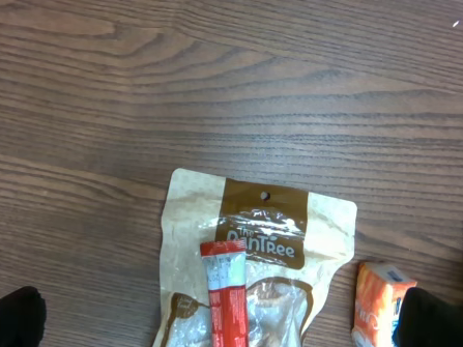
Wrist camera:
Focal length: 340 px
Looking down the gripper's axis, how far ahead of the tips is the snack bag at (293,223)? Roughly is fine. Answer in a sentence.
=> Ignoring sideways offset, the snack bag at (293,223) is ahead of the fingertips along the approach axis by 16 centimetres.
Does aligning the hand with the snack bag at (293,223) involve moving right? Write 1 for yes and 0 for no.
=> 1
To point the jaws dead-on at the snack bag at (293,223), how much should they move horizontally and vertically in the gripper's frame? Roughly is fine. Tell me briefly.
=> It's 6 centimetres to the right and 7 centimetres down.
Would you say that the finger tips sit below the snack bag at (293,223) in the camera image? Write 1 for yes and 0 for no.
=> 1.
